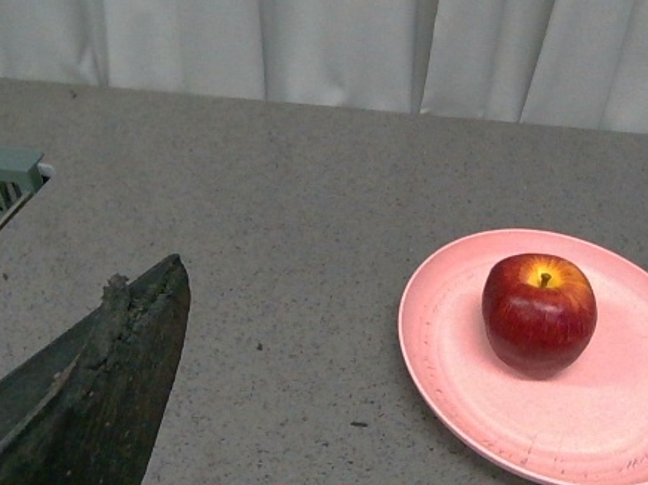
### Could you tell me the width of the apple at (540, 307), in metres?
0.075 m

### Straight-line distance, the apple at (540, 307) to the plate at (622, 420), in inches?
3.9 in

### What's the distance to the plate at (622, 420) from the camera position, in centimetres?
39.6 cm

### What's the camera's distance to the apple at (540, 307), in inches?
15.1 in

